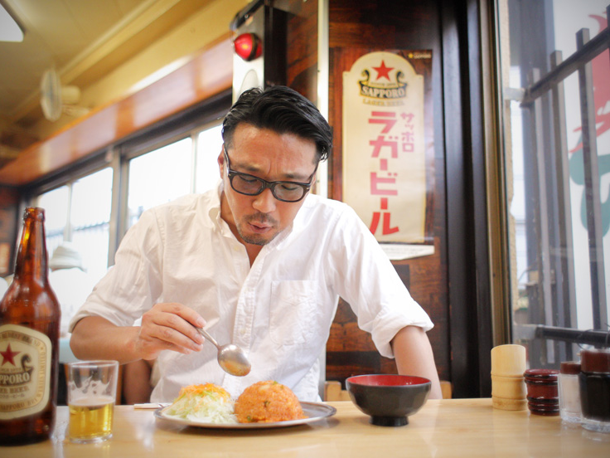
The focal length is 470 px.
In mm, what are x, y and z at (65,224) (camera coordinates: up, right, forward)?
(57, -3032, 6045)

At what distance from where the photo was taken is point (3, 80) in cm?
487

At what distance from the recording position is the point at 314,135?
4.52 ft

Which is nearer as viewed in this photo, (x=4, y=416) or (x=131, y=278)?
(x=4, y=416)

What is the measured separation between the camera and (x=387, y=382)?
96 cm

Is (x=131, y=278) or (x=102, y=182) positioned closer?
(x=131, y=278)

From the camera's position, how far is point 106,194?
17.5 feet

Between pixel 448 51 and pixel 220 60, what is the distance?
1640 mm

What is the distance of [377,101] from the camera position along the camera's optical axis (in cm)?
224

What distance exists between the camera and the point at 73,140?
16.7ft

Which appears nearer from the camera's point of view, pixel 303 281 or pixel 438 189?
pixel 303 281

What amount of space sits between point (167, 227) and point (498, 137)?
1.56m

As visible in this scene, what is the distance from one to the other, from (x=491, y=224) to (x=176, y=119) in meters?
3.06

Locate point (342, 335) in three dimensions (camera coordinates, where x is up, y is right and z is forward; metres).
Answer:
(-0.48, 0.17, 2.12)

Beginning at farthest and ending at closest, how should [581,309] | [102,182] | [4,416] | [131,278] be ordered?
[102,182] > [581,309] > [131,278] > [4,416]

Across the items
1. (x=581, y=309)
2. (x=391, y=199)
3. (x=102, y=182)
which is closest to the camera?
(x=581, y=309)

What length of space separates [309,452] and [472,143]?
1.88 metres

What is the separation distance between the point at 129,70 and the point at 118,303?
306cm

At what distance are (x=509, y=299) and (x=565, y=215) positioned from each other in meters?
0.44

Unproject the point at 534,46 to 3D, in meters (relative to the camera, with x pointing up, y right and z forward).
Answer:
(0.84, 1.05, 2.16)

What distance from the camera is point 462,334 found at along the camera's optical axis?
7.06 ft

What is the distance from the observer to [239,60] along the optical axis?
253cm

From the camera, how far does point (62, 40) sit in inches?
166
